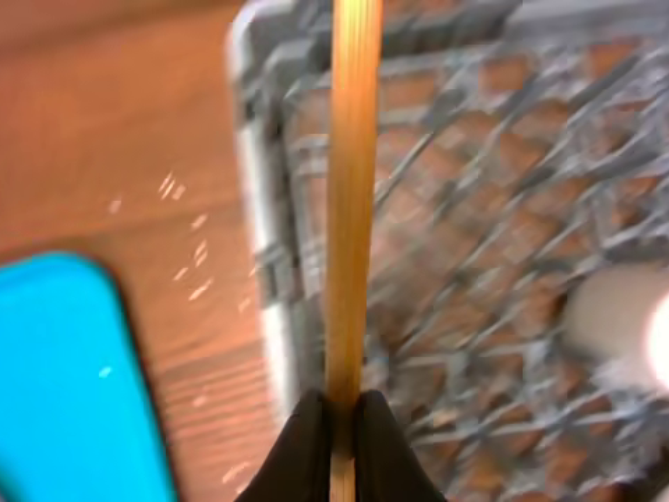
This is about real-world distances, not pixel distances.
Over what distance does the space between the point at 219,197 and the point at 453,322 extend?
0.192 m

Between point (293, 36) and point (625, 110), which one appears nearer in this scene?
point (293, 36)

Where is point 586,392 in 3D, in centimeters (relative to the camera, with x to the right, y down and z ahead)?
(16.6, 9.3, 29.4)

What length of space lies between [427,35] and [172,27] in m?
0.196

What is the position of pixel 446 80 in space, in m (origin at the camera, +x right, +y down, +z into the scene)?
(0.079, -0.119, 0.314)

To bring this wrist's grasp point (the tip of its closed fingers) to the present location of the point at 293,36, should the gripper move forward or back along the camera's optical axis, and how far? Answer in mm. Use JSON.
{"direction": "forward", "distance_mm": 166}

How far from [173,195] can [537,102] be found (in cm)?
27.0

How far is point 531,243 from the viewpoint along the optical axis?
30.8 cm

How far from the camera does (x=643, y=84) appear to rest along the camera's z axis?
0.296 m

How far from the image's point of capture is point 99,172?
0.347 m

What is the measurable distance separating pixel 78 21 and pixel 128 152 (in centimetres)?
11.0

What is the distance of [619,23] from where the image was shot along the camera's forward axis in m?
0.285

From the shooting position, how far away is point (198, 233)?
339mm

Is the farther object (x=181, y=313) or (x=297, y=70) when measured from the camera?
(x=181, y=313)

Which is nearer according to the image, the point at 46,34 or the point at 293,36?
the point at 293,36

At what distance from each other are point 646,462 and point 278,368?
24.9 cm

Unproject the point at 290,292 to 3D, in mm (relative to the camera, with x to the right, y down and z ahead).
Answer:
(-25, 24, 261)

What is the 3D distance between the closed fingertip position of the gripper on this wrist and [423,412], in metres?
0.236

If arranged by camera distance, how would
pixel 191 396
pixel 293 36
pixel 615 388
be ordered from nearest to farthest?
pixel 293 36 < pixel 615 388 < pixel 191 396

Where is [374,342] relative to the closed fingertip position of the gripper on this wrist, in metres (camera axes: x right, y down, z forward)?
(0.027, 0.029, 0.220)

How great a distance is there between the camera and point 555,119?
0.306m

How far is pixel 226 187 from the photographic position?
0.338m

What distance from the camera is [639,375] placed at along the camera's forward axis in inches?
8.55

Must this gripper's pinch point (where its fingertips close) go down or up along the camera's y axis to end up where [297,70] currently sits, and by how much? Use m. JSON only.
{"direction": "up", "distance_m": 0.151}

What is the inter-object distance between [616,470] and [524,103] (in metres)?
0.252

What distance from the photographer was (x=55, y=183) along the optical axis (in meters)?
0.350

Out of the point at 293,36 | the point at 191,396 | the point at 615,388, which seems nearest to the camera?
the point at 293,36
